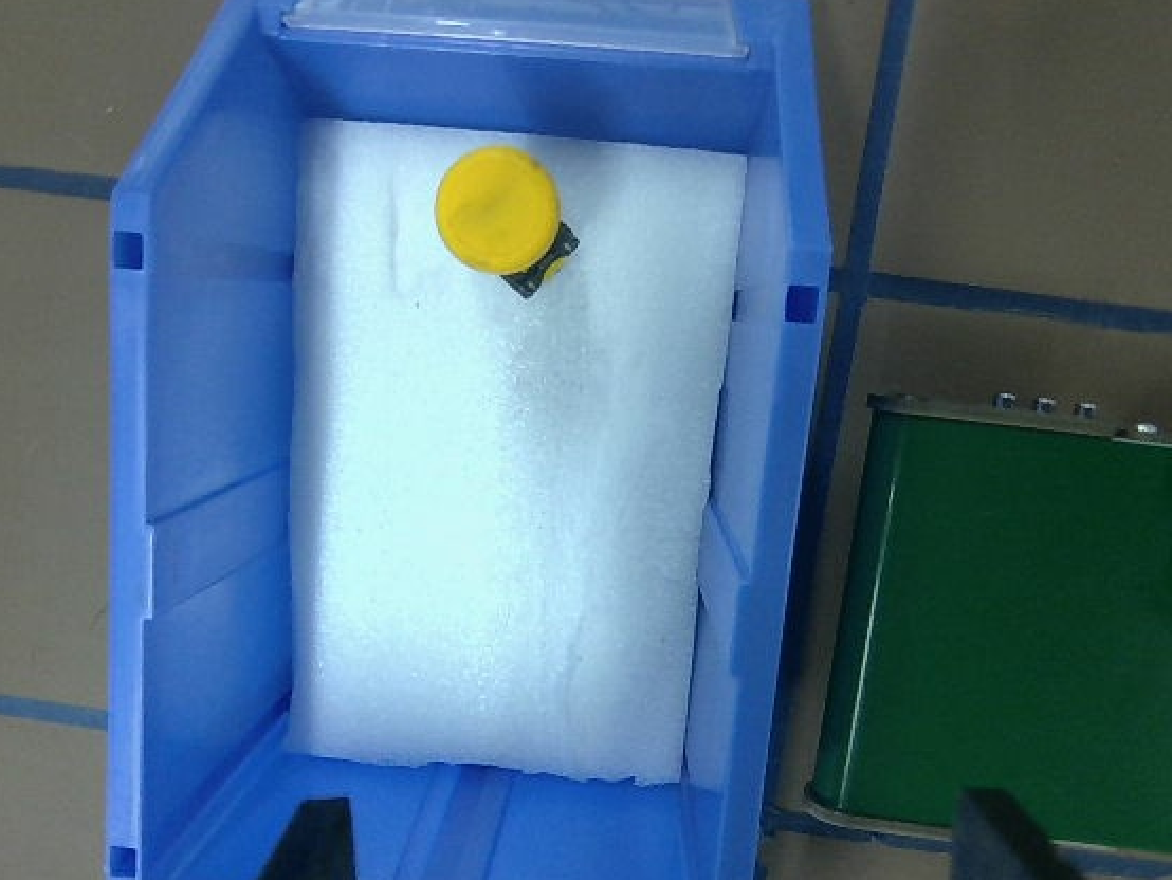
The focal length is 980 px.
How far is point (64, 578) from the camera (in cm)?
44.4
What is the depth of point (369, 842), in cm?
36.2
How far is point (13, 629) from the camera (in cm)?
45.0
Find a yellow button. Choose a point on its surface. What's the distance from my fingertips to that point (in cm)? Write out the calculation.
Where the fingertips would meet: pixel (644, 816), depth ≈ 16.0 cm
Yellow button: pixel (500, 212), depth ≈ 29.7 cm
Ahead = object depth - fingertip depth = 29.7 - 16.0 = 13.7 cm
Right of the fingertips ≈ -3.3 cm
Down from the fingertips ≈ -13.4 cm
Straight-line distance = √(ahead² + right² + down²) = √(13.7² + (-3.3)² + (-13.4)²) = 19.4 cm
